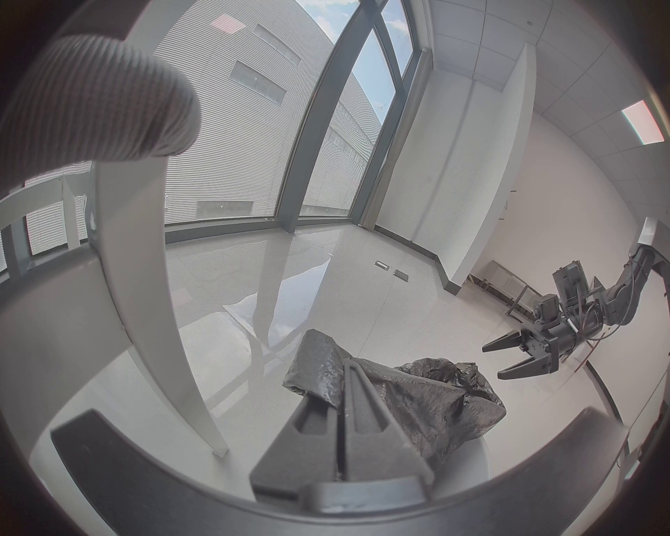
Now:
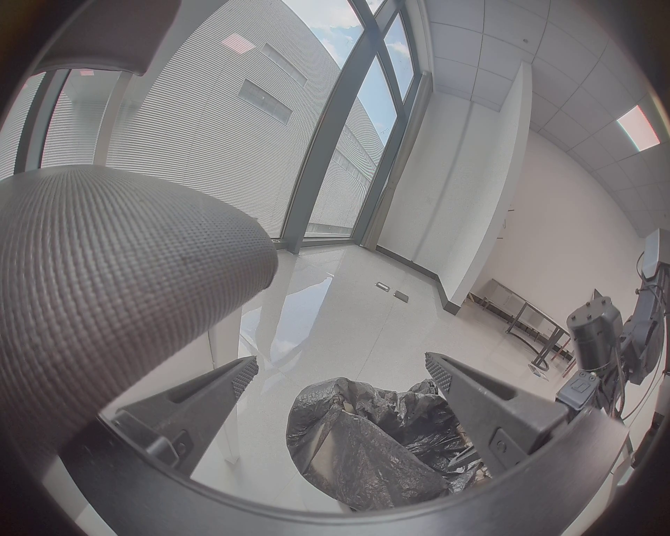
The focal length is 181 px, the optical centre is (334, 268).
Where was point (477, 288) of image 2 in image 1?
[477, 269]
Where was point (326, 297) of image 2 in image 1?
[324, 278]
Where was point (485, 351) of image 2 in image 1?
[486, 332]
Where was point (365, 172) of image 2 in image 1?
[362, 151]
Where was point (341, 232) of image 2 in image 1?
[338, 213]
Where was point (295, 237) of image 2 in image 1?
[289, 215]
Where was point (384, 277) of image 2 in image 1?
[383, 257]
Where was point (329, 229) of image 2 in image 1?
[327, 211]
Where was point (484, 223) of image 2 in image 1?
[485, 203]
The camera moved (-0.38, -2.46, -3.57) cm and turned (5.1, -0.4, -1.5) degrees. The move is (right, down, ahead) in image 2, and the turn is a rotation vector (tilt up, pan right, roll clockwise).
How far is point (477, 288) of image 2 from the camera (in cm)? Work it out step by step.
Same point in image 1: (477, 269)
Lens distortion: too large to triangulate
Depth ≈ 221.6 cm
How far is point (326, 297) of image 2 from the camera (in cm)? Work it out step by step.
Same point in image 1: (324, 278)
Lens distortion: small
Corrected for the turn = (324, 278) rotated by (-5.1, 0.4, 1.5) degrees = (325, 294)
Parallax in y = 294 - 297 = -3 px, too small to triangulate
Depth ≈ 94.6 cm
